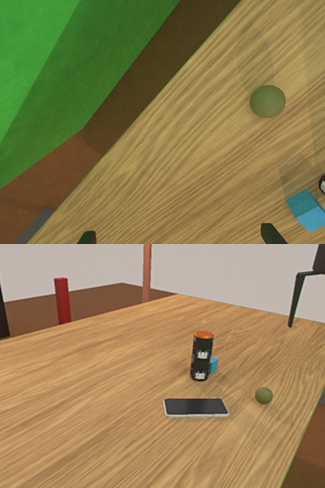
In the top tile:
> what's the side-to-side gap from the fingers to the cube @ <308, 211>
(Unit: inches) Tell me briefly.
Maybe 7.8 inches right.
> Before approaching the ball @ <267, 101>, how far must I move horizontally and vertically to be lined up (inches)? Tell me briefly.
It needs 4.4 inches right and 2.9 inches up.
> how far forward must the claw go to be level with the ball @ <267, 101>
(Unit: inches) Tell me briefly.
It's 5.0 inches.
